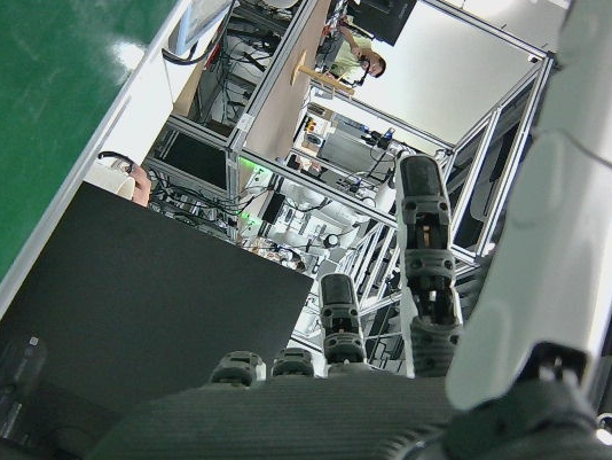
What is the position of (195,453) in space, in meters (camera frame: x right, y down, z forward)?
(-0.017, 0.035, 0.082)

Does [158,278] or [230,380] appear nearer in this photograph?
[230,380]

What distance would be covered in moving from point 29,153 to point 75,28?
0.043 metres

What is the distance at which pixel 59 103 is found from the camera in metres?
0.177

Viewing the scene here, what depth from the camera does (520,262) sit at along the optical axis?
0.252ft

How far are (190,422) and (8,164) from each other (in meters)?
0.118

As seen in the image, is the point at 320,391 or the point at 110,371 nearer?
the point at 320,391

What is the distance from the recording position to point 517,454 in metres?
0.068

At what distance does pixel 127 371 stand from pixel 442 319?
451 mm

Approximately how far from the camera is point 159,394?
0.546 meters

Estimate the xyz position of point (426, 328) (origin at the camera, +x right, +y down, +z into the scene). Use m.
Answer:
(0.041, 0.033, 0.178)

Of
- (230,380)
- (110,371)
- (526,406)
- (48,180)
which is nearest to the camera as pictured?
(526,406)

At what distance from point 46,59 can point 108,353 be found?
0.452 m

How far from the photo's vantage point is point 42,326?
554mm

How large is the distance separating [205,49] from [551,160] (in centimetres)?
112.9

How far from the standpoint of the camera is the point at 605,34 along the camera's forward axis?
80 millimetres

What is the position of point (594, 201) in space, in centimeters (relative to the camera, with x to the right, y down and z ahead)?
(4.0, -0.4, 7.3)

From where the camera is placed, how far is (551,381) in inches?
2.78

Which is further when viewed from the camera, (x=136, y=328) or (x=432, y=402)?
(x=136, y=328)

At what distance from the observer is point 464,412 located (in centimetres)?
7.9

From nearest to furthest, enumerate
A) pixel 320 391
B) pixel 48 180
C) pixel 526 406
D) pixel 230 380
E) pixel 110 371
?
1. pixel 526 406
2. pixel 320 391
3. pixel 230 380
4. pixel 48 180
5. pixel 110 371

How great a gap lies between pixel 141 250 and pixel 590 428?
55.5cm

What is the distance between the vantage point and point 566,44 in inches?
3.35
